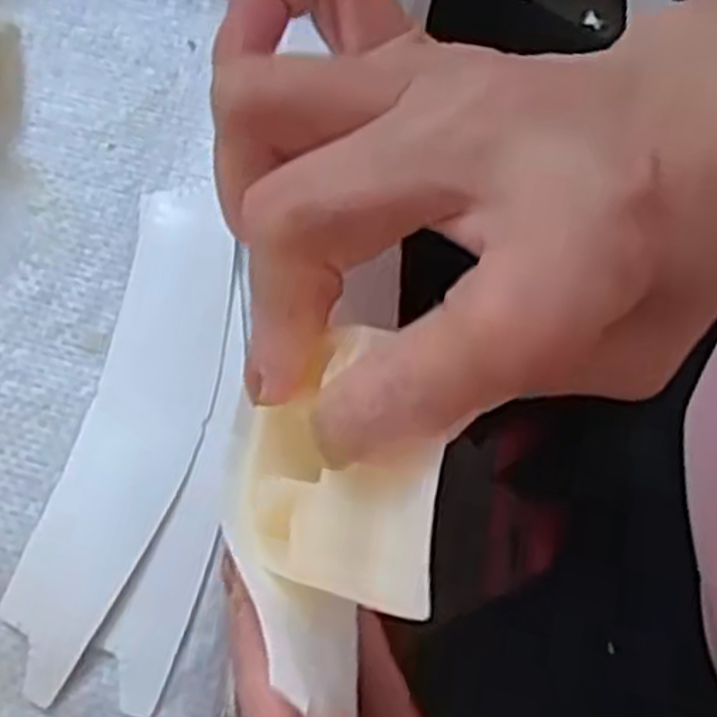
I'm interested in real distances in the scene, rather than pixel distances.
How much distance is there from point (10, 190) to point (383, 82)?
6.51 inches

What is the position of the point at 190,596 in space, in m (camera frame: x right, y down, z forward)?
(-0.047, 0.064, 0.271)

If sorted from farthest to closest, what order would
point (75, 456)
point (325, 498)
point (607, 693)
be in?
point (607, 693)
point (75, 456)
point (325, 498)

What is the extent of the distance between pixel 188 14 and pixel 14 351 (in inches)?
4.96

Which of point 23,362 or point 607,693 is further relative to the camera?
point 607,693

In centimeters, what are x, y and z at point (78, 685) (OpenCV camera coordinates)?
(-7.5, 8.6, 26.1)

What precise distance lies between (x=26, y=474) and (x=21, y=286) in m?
0.057

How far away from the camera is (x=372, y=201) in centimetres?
16.0

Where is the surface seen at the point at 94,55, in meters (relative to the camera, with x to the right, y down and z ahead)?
(-0.089, -0.102, 0.305)

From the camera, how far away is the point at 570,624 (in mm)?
372

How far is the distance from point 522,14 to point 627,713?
0.320 metres

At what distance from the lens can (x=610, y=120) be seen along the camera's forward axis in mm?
165

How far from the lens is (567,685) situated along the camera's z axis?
362 millimetres

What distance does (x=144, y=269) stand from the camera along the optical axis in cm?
29.0

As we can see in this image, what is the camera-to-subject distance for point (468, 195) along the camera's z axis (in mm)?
164

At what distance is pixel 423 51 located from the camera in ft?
0.608

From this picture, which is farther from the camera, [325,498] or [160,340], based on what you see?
[160,340]

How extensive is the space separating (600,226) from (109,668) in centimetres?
18.4

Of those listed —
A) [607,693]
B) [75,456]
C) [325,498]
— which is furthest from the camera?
[607,693]

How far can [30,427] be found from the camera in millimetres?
278

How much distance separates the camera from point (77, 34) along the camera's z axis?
12.12 inches

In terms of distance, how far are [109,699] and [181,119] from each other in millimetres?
172
